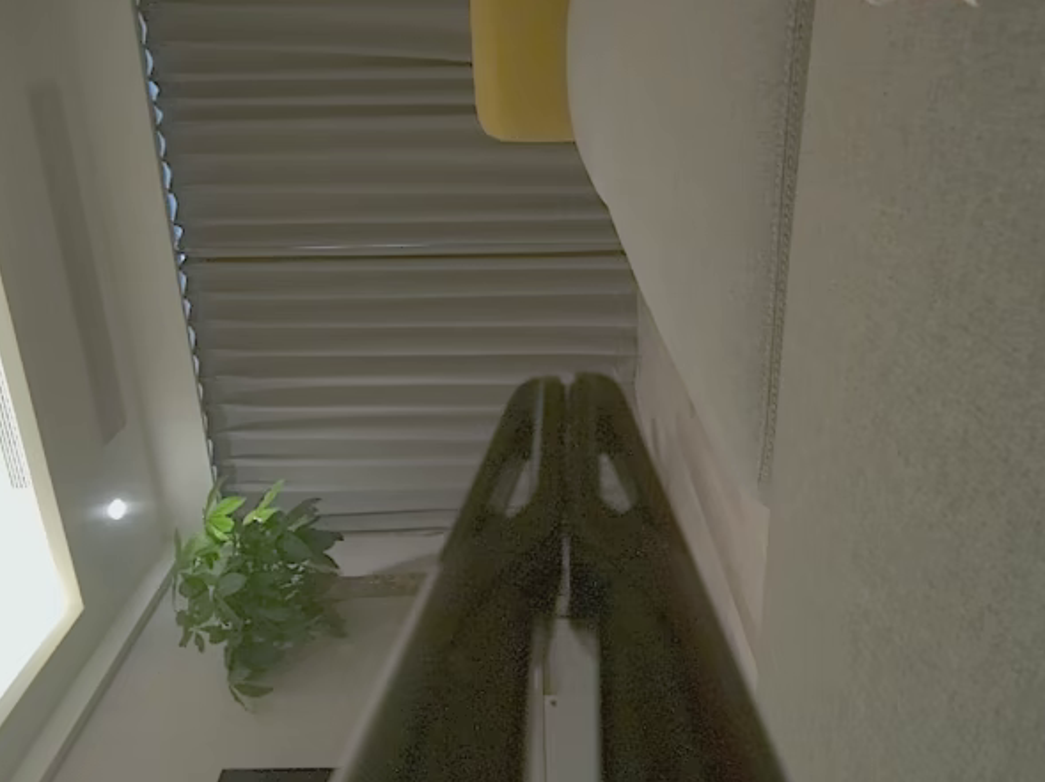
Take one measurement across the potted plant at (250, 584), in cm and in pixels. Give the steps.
True size ≈ 72.5 cm
Edges: (183, 637), (323, 529)
Size in the image = sqrt((323 - 183)^2 + (637 - 529)^2) = 177 px
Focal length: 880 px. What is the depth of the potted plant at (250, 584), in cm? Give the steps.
Distance = focal length * true size / size in the image = 880 * 72.5 / 177 = 360.5 cm
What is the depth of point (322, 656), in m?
3.553
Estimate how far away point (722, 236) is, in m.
0.649
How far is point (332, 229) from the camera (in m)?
3.726
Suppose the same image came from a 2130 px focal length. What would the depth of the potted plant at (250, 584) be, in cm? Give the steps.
Distance = focal length * true size / size in the image = 2130 * 72.5 / 177 = 872.5 cm
